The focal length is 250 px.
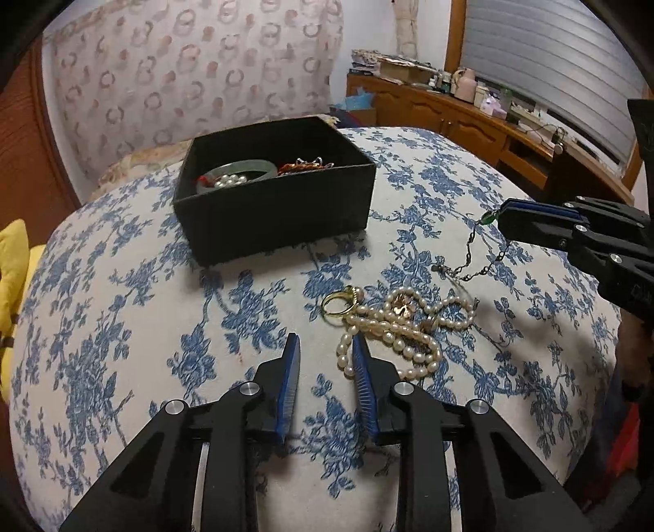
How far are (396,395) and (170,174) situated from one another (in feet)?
1.12

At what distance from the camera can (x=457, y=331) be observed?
0.14 metres

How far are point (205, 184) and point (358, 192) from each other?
13.1cm

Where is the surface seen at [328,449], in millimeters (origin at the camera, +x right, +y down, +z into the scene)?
(1, 80, 97)

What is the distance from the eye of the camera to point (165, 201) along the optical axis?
0.719 ft

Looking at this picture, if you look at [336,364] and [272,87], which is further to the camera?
[272,87]

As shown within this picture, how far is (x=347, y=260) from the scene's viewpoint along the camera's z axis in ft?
0.56

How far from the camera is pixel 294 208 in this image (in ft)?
0.50

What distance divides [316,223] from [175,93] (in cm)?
201.3

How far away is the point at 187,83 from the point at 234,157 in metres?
1.88

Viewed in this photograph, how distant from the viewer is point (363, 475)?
8.9 cm

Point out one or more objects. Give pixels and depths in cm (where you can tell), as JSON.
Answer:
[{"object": "pale green bangle", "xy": [240, 167]}, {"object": "black box", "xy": [273, 192], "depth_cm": 13.8}, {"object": "blue-flowered cover", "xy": [122, 326], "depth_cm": 12.8}, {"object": "gold ring", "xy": [341, 305]}, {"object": "thin chain", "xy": [470, 262]}, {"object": "tangled pearl strand", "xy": [393, 335]}]

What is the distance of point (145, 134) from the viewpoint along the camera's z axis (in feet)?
4.28

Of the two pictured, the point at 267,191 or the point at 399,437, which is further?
the point at 267,191

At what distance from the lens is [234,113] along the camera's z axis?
1.58m

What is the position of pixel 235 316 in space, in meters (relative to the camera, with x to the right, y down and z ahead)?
(-0.054, 0.022, 0.141)

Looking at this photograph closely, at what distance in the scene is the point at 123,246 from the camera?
177 mm

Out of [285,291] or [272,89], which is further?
[272,89]
